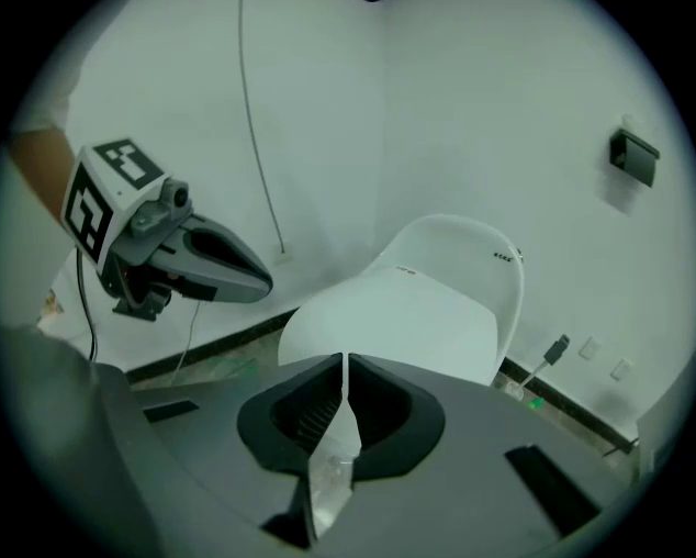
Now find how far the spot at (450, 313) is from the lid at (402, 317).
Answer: 4.4 in
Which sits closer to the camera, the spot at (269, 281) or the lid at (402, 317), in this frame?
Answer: the spot at (269, 281)
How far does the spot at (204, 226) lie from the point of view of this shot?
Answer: 5.0 in
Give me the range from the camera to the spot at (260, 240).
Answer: 22.4 in
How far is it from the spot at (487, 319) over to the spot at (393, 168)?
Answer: 32.0 in
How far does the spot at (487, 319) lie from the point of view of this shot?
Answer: 11.7 in
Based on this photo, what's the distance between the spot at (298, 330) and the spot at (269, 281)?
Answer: 6.6 in
